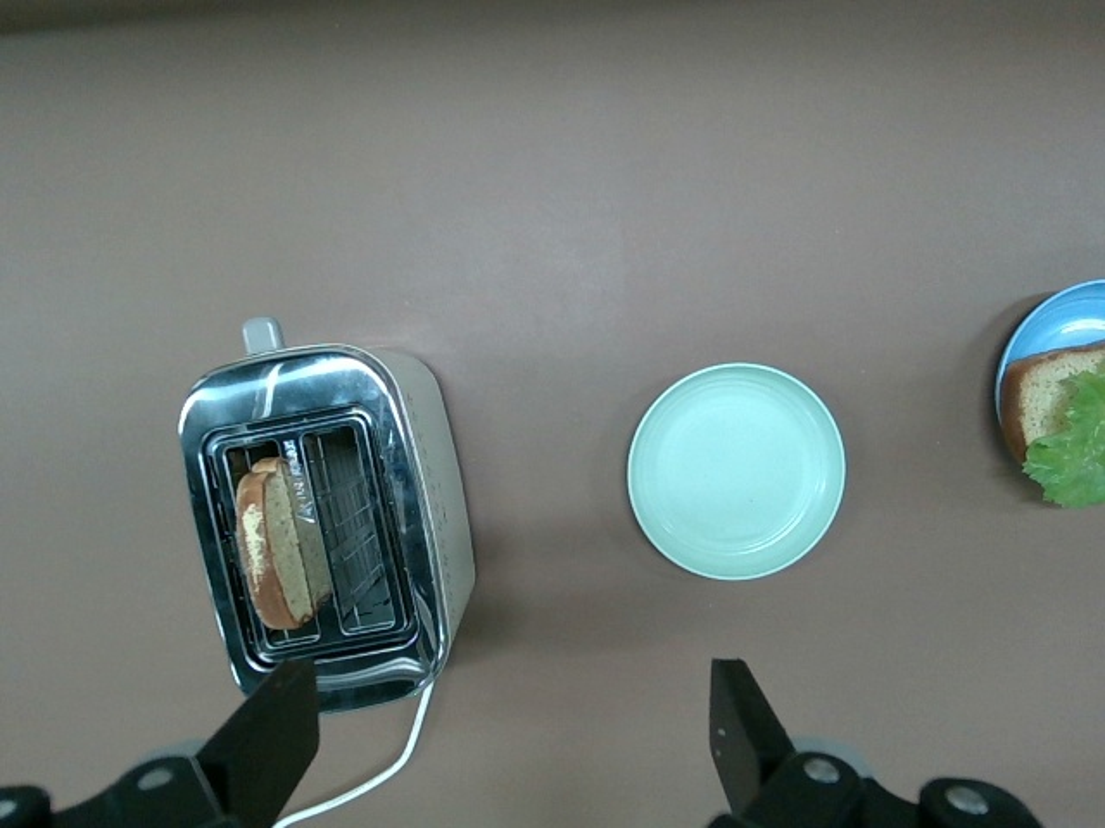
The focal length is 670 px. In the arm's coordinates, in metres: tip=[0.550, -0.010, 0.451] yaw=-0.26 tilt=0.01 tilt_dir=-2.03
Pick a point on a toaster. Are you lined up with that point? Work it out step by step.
Toaster: pixel (354, 418)
Where the gripper would land: (548, 440)
Error right in the image ≈ -0.122 m
Error up in the image ≈ 0.040 m
Image right, in the arm's axes = (cos(yaw), sin(yaw)) = (cos(-0.26), sin(-0.26)) = (0.966, -0.257)
Image up, in the arm's axes = (-sin(yaw), cos(yaw)) = (0.257, 0.966)
Move = error right * image right + error up * image up = -0.122 * (0.966, -0.257) + 0.040 * (0.257, 0.966) = (-0.108, 0.070) m
New position = tip + move = (0.550, -0.010) + (-0.108, 0.070) = (0.442, 0.060) m
Length of the move = sqrt((-0.108)^2 + 0.070^2) = 0.129 m
Lined up (within 0.02 m)? 0.129 >= 0.02, so no
